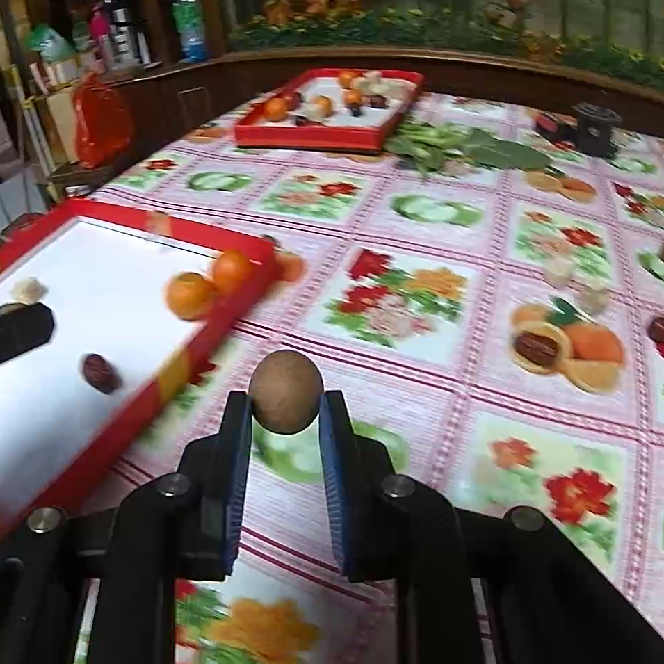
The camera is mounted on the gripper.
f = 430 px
Toward the red-rimmed white tray at (37, 436): must the smoother brown round fruit at (284, 386) shift left or right in the frame? left
The orange at (191, 295) is the target. Which way does the red-rimmed white tray at (37, 436) have to move in the image to reach it, right or left? right
If the orange at (191, 295) were pushed to the smoother brown round fruit at (284, 386), would it move closer to the viewer or farther from the viewer? closer
The gripper's maximum opening is 6.9 centimeters. Is the orange at (191, 295) too wide to go between the fingers? True or false? false
